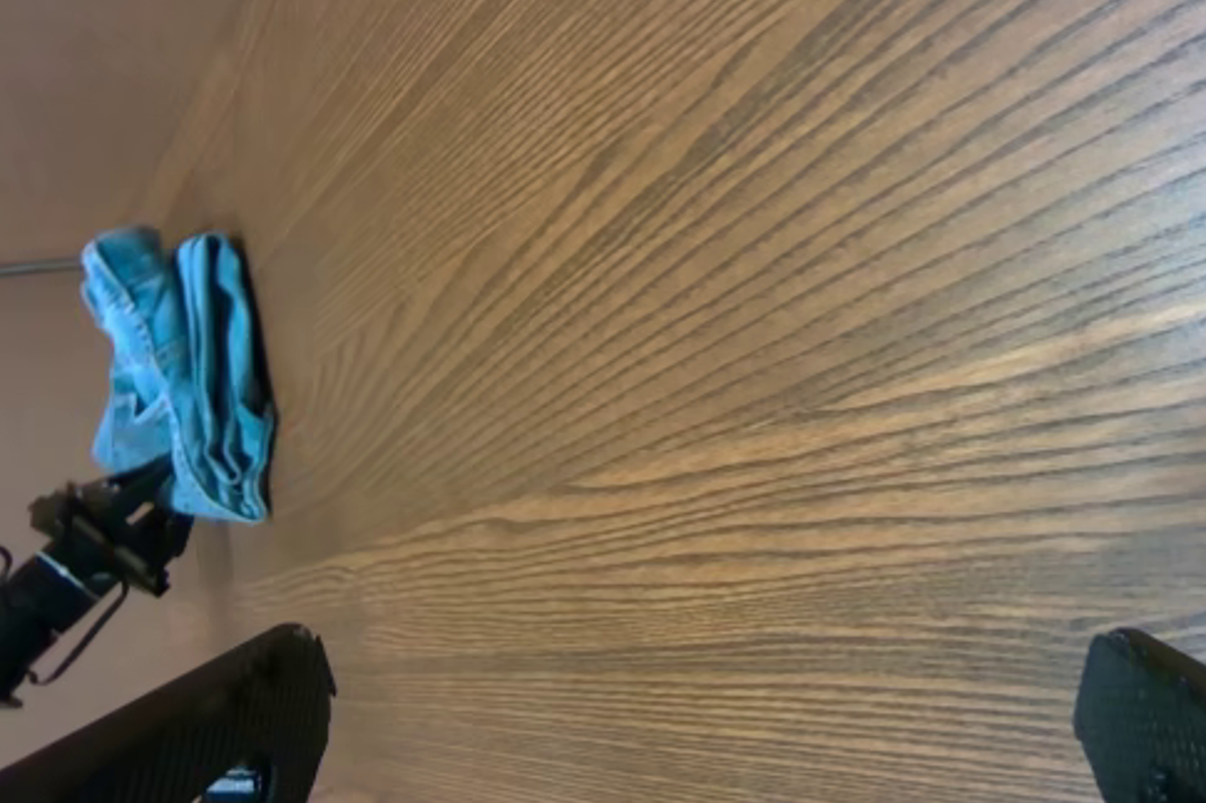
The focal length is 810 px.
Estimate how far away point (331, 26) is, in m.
0.450
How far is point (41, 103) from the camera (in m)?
0.572
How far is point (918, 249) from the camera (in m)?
0.228
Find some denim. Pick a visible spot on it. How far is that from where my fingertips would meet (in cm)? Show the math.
Where the fingertips would meet: pixel (702, 670), depth ~ 9.5 cm
Denim: pixel (190, 411), depth ~ 59.7 cm
Ahead = object depth - fingertip depth = 59.7 - 9.5 = 50.2 cm
Right of the fingertips ~ -38.3 cm
Down from the fingertips ~ -0.7 cm
Total distance = sqrt(ahead**2 + right**2 + down**2) = sqrt(50.2**2 + (-38.3)**2 + (-0.7)**2) = 63.1 cm
